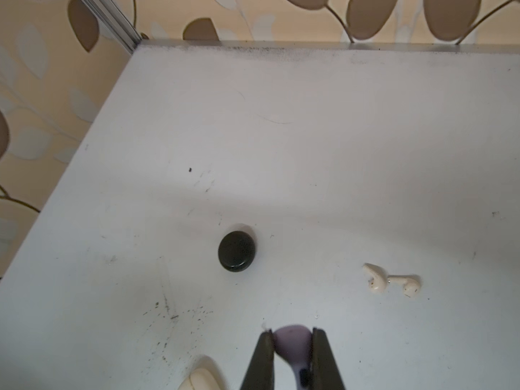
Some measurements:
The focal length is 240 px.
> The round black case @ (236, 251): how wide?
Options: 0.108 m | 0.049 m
0.049 m
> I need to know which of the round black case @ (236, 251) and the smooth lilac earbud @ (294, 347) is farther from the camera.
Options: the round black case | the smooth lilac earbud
the round black case
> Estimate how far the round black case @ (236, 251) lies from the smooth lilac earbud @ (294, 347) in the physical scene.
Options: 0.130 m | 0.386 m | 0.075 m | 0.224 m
0.224 m
